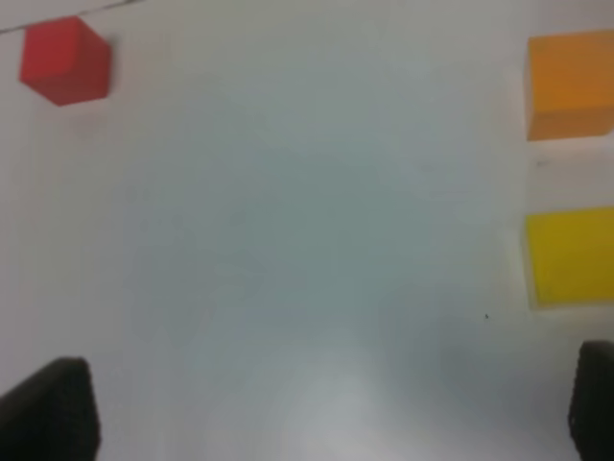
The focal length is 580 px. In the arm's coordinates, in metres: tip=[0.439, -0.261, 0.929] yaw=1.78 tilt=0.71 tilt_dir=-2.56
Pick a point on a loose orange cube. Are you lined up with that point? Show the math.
Loose orange cube: at (570, 84)
Going straight down, the gripper lands at: (426, 385)
Error right in the image ≈ 0.080 m
Error up in the image ≈ 0.139 m
Image right, in the arm's axes = (cos(yaw), sin(yaw)) = (cos(1.78), sin(1.78)) = (-0.208, 0.978)
Image up, in the arm's axes = (-sin(yaw), cos(yaw)) = (-0.978, -0.208)
Move = error right · image right + error up · image up = 0.080 · (-0.208, 0.978) + 0.139 · (-0.978, -0.208) = (-0.153, 0.049) m
New position = tip + move = (0.439, -0.261) + (-0.153, 0.049) = (0.286, -0.212) m
Distance to move = √((-0.153)² + 0.049²) = 0.161 m
Lined up (within 0.02 m)? 0.161 ≥ 0.02, so no
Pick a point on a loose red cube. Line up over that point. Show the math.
Loose red cube: at (65, 60)
Going straight down, the gripper lands at: (426, 385)
Error right in the image ≈ -0.205 m
Error up in the image ≈ 0.197 m
Image right, in the arm's axes = (cos(yaw), sin(yaw)) = (cos(1.78), sin(1.78)) = (-0.208, 0.978)
Image up, in the arm's axes = (-sin(yaw), cos(yaw)) = (-0.978, -0.208)
Move = error right · image right + error up · image up = -0.205 · (-0.208, 0.978) + 0.197 · (-0.978, -0.208) = (-0.150, -0.241) m
New position = tip + move = (0.439, -0.261) + (-0.150, -0.241) = (0.289, -0.502) m
Distance to move = √((-0.150)² + (-0.241)²) = 0.284 m
Lined up already (within 0.02 m)? 0.284 ≥ 0.02, so no
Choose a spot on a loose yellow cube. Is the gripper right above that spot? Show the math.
Loose yellow cube: at (570, 254)
Going straight down, the gripper lands at: (426, 385)
Error right in the image ≈ 0.070 m
Error up in the image ≈ 0.056 m
Image right, in the arm's axes = (cos(yaw), sin(yaw)) = (cos(1.78), sin(1.78)) = (-0.208, 0.978)
Image up, in the arm's axes = (-sin(yaw), cos(yaw)) = (-0.978, -0.208)
Move = error right · image right + error up · image up = 0.070 · (-0.208, 0.978) + 0.056 · (-0.978, -0.208) = (-0.069, 0.057) m
New position = tip + move = (0.439, -0.261) + (-0.069, 0.057) = (0.370, -0.204) m
Distance to move = √((-0.069)² + 0.057²) = 0.089 m
Lined up (within 0.02 m)? 0.089 ≥ 0.02, so no
